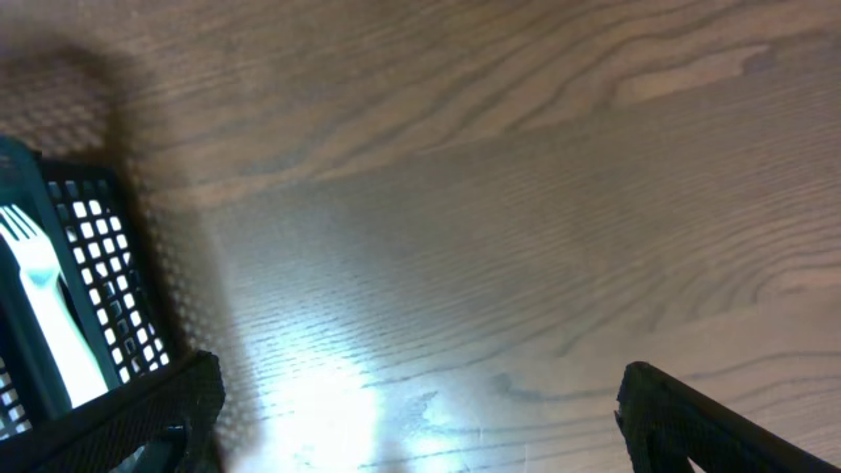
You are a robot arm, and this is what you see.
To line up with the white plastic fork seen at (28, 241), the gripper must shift left.
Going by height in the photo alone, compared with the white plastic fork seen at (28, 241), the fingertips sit lower.
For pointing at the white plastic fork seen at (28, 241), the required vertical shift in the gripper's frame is down.
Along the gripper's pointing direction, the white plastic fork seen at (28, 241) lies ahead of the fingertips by 0.177 meters.
